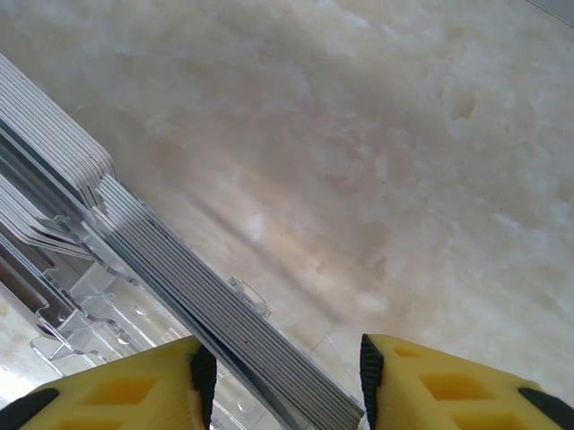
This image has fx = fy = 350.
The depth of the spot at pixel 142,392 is 7.0 centimetres.
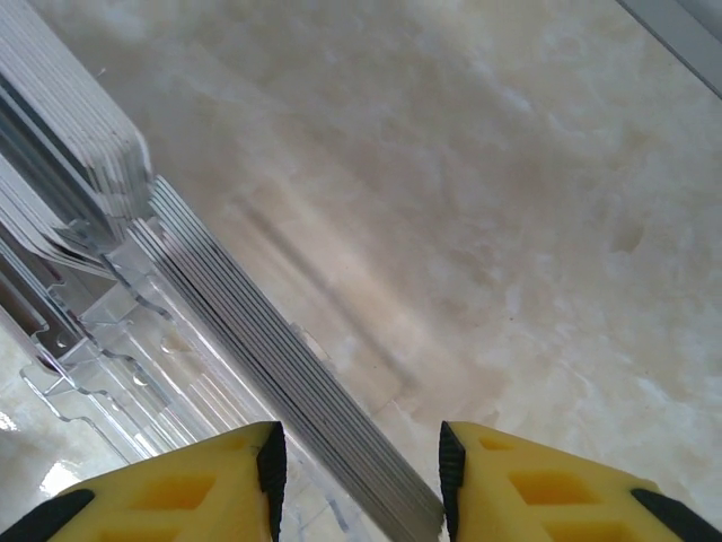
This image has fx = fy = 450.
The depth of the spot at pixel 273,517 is 8.3 centimetres.
